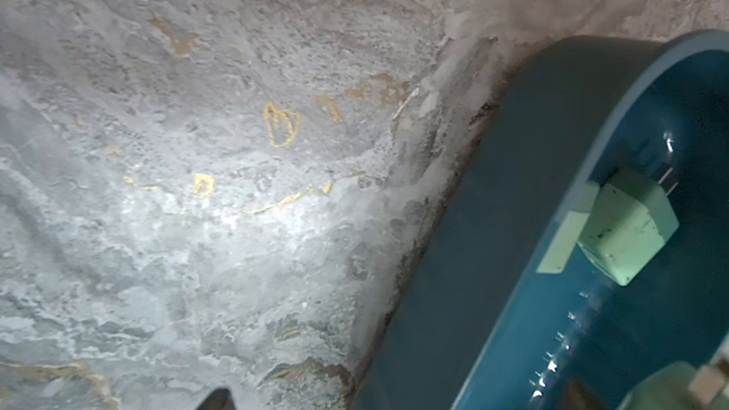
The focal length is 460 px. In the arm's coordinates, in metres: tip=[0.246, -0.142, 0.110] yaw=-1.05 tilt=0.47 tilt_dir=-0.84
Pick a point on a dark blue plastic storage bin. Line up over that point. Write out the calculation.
Dark blue plastic storage bin: pixel (493, 330)
Going straight down, the gripper lands at: (289, 196)
Error right in the picture ≈ 0.049 m
Error up in the picture ≈ -0.028 m
Picture right, in the arm's axes = (cos(yaw), sin(yaw)) = (cos(-1.05), sin(-1.05)) = (0.498, -0.867)
Picture up, in the arm's axes = (-sin(yaw), cos(yaw)) = (0.867, 0.498)
Move = error right · picture right + error up · picture up = 0.049 · (0.498, -0.867) + (-0.028) · (0.867, 0.498) = (0.000, -0.056) m
Target = tip + move = (0.246, -0.142) + (0.000, -0.056) = (0.246, -0.198) m
Length of the move = √(0.000² + (-0.056)²) = 0.056 m
Lined up before moving (within 0.02 m)? 0.056 ≥ 0.02, so no
